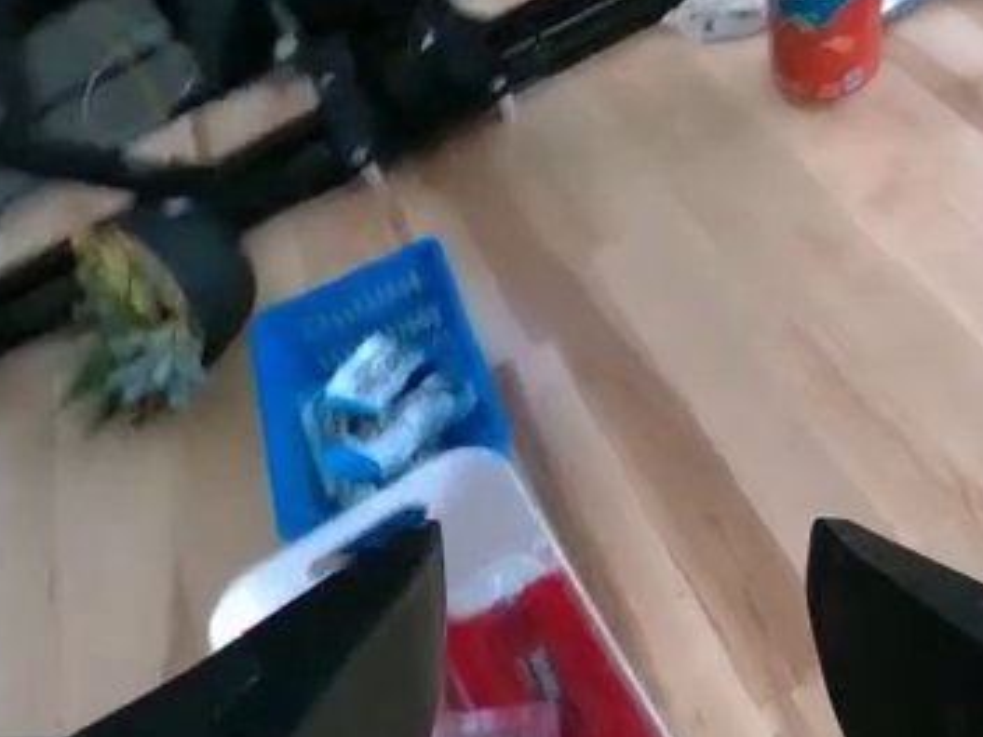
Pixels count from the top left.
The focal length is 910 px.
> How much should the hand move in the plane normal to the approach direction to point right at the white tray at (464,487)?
left 49 millimeters, down 113 millimeters
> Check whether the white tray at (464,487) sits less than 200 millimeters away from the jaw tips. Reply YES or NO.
NO
